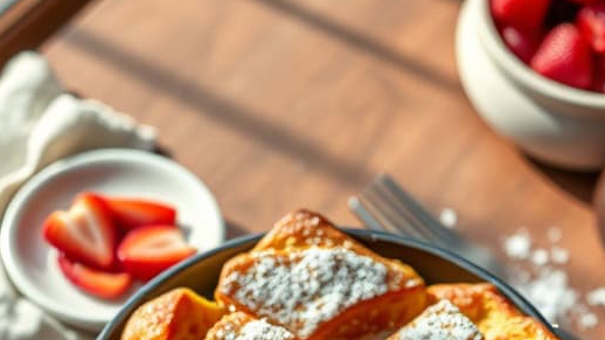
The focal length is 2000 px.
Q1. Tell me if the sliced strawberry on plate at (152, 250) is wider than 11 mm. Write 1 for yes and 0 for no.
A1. 1

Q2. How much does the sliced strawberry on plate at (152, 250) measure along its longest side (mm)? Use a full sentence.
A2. The actual length of the sliced strawberry on plate at (152, 250) is close to 30 mm.

